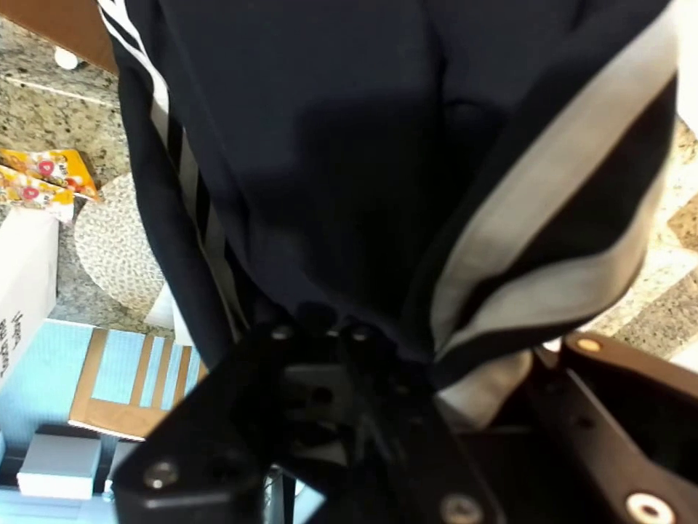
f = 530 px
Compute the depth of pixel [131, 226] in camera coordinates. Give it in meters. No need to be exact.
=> 0.80 m from the camera.
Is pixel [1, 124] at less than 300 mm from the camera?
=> no
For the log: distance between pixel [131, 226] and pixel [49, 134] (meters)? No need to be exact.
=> The distance is about 0.17 m.
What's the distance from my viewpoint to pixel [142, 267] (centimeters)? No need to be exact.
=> I'd say 86 cm.
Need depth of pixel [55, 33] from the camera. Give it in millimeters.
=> It's roughly 456 mm from the lens.
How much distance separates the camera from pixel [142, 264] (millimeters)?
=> Close to 858 mm.
